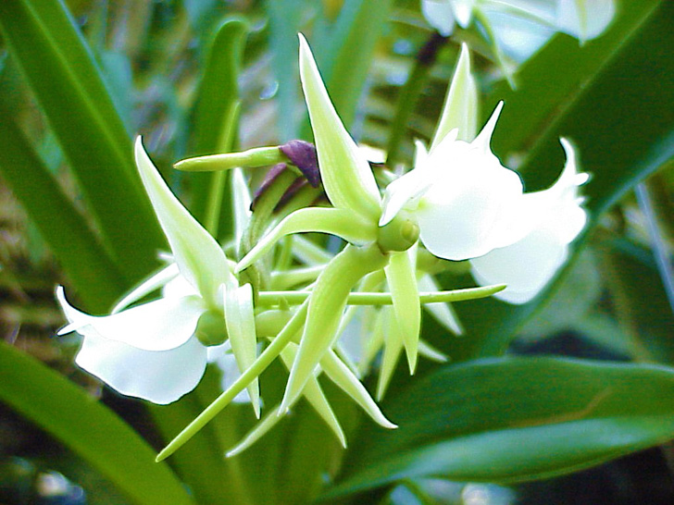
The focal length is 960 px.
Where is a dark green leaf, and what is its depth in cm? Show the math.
Pixel: (218, 120)
Edges: (205, 222), (230, 18)
Span in the image = sqrt((230 - 205)^2 + (222 - 18)^2) = 206 px
Physical span ≈ 7.0 cm
Depth = focal length * physical span / span in the image = 960 * 7.0 / 206 = 32.6 cm
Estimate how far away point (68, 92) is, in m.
0.296
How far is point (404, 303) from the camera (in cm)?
20.0
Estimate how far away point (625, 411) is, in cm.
26.5
